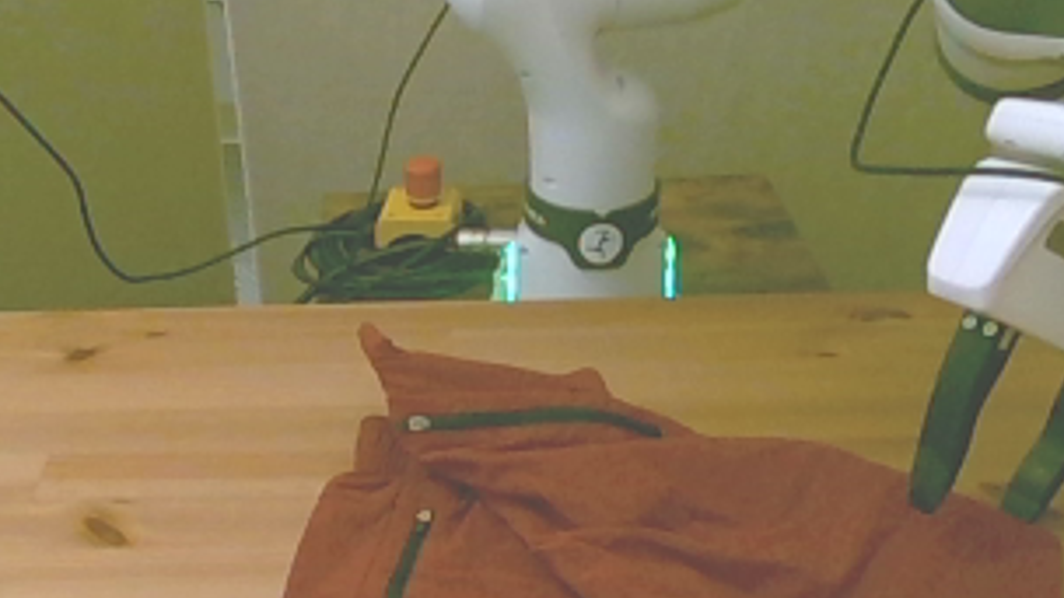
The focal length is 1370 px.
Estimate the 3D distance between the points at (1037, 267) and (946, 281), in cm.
4.2
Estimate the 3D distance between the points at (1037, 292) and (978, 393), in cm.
5.5
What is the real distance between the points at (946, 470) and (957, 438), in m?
0.017
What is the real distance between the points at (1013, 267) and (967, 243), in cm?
2.3
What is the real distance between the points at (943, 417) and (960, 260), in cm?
8.5
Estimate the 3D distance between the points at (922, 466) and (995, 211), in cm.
13.4
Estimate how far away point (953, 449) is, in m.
0.678
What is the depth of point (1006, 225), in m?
0.630
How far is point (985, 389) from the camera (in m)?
0.671
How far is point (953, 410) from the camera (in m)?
0.679
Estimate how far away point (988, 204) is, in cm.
64.0
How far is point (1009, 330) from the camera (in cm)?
66.5
